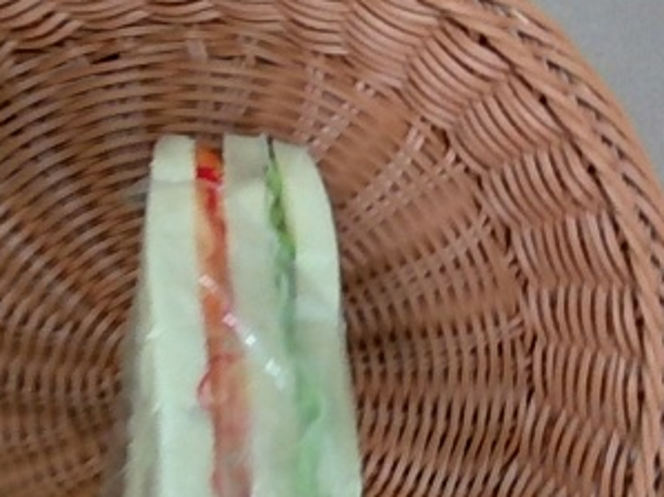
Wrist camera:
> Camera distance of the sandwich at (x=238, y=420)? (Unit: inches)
7.8 inches
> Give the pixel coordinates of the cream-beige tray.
The camera can't see the cream-beige tray from here.
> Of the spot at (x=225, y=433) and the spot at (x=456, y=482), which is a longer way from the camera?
the spot at (x=456, y=482)
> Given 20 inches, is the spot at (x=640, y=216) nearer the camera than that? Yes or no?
yes
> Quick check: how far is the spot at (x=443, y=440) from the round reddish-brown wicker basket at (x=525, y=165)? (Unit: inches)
4.0 inches
